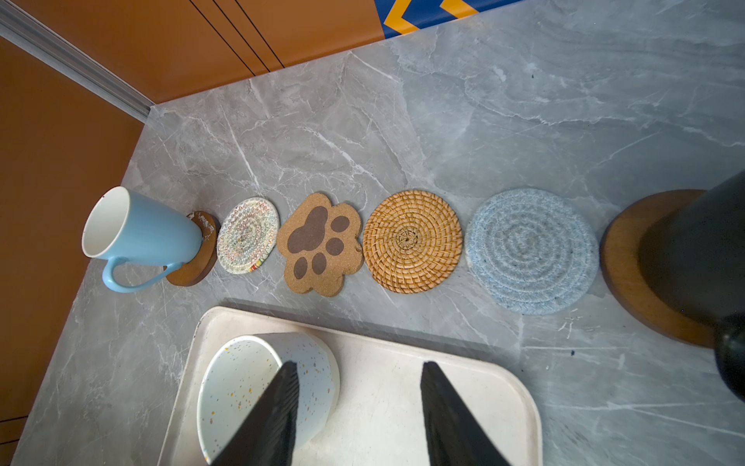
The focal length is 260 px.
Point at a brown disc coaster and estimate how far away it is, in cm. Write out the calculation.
Pixel: (412, 237)
Opposite edges: (365, 260), (459, 223)
Apparent size = sqrt((459 - 365)^2 + (260 - 223)^2) = 101 px
Real size ≈ 10.6 cm
Distance from the camera = focal length * real size / apparent size = 260 * 10.6 / 101 = 27.3 cm
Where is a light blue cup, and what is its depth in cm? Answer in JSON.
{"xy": [136, 230], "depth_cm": 30.4}
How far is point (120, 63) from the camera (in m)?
0.545
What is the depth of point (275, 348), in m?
0.198
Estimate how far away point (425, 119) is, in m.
0.324
